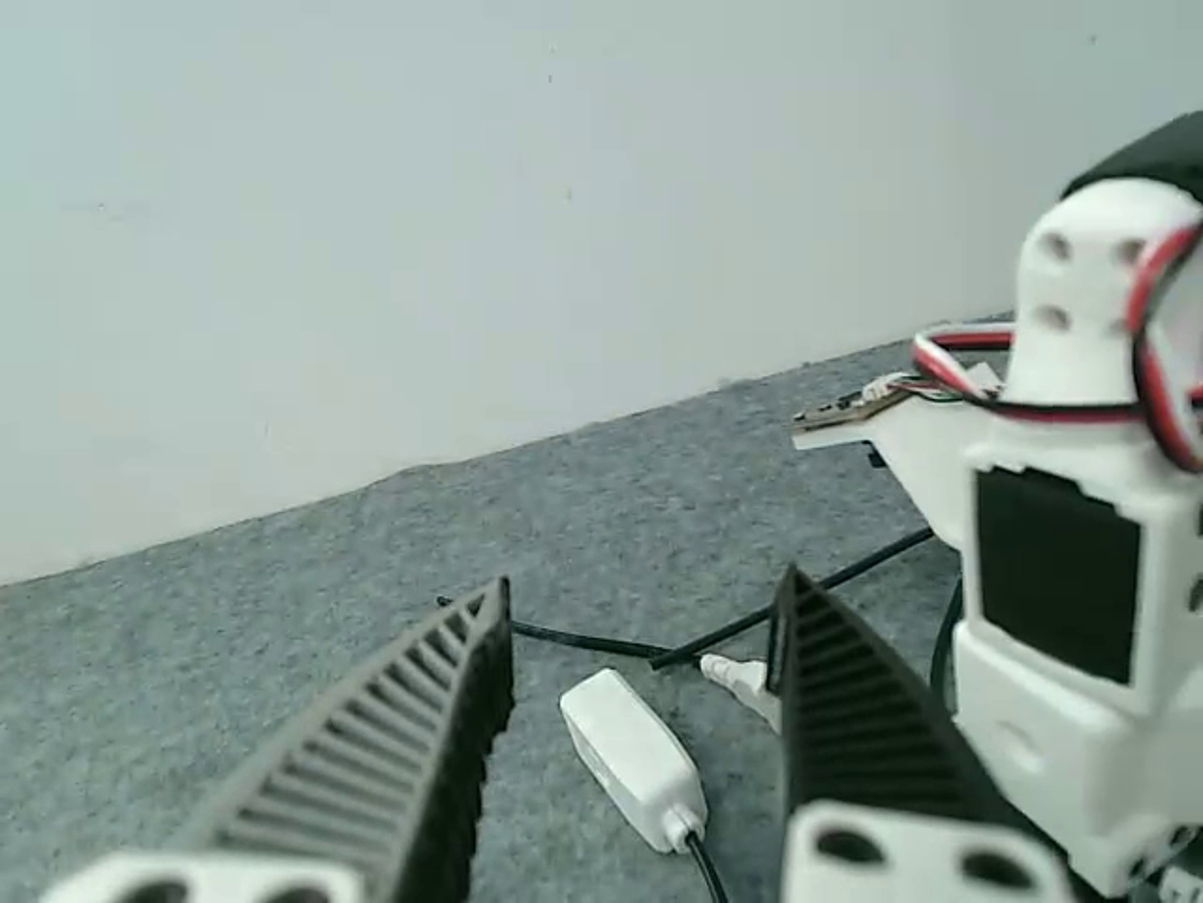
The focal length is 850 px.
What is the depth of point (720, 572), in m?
0.341
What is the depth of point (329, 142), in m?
0.405
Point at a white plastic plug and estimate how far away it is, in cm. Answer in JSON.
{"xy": [628, 747], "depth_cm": 24.1}
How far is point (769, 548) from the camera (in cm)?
34.5
